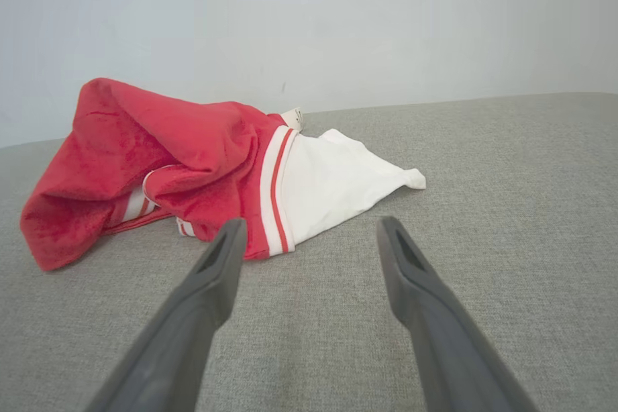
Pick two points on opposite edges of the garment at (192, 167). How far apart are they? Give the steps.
Real span: about 25.5 cm
Edge pixels: (42, 175), (382, 159)
Span in the image = sqrt((382 - 42)^2 + (175 - 159)^2) = 340 px
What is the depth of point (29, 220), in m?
0.213
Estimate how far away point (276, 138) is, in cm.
28.8
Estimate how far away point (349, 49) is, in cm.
54.5
